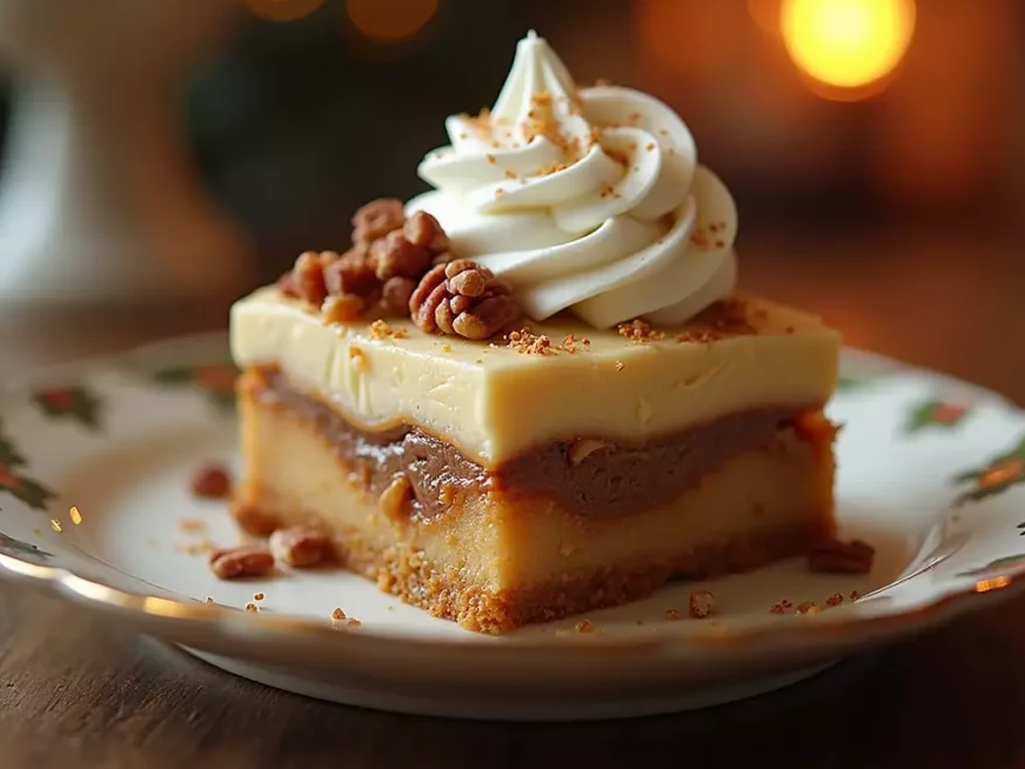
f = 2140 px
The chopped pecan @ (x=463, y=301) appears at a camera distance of 31.3 cm.
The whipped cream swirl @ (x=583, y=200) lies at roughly 32.8 cm from the camera.
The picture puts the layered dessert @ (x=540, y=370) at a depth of 30.1 cm.
